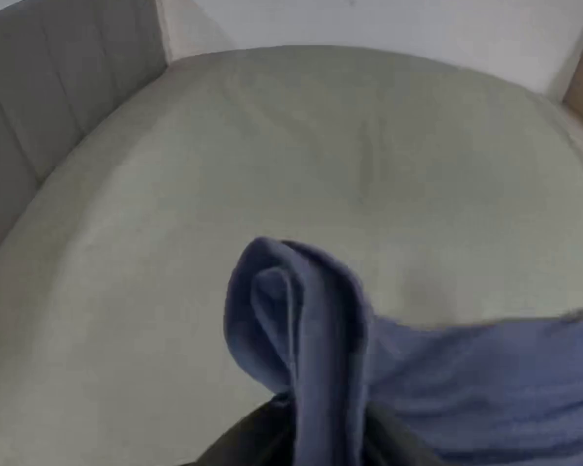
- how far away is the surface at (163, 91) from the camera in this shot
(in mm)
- About 543 millimetres
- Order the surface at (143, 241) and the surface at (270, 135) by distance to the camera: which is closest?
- The surface at (143, 241)
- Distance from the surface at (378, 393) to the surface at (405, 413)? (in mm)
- About 23 millimetres
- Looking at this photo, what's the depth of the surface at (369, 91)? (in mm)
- About 463 millimetres
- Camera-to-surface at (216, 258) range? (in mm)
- About 237 millimetres
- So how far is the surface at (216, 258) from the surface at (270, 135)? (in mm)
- About 202 millimetres
